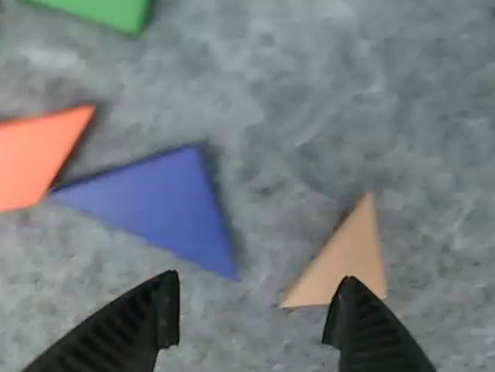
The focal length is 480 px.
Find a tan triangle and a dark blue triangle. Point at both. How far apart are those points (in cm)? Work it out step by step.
Tan triangle: pixel (351, 252), depth ≈ 15.9 cm
Dark blue triangle: pixel (159, 198), depth ≈ 15.1 cm
Offset across the image ≈ 6.6 cm
Depth offset = 15.9 - 15.1 = 0.8 cm
Distance = √(offset across the image² + depth offset²) = √(6.6² + 0.8²) = 6.6 cm
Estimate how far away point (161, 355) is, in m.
0.177
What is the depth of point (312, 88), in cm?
14.8
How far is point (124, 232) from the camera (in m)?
0.161
